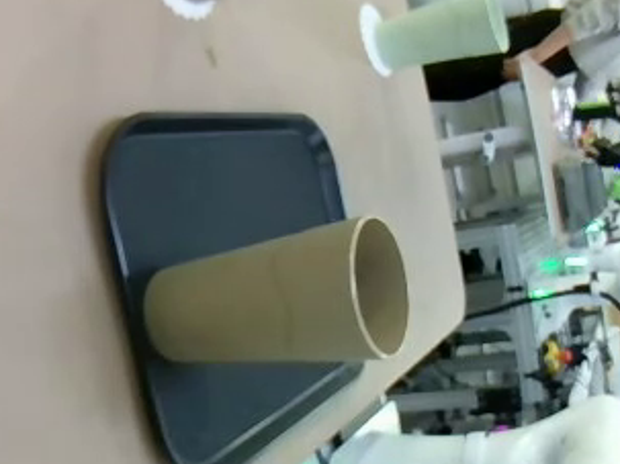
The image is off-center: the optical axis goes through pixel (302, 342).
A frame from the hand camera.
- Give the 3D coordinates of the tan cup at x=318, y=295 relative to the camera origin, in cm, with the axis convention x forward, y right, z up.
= (40.6, 0.9, 2.6)
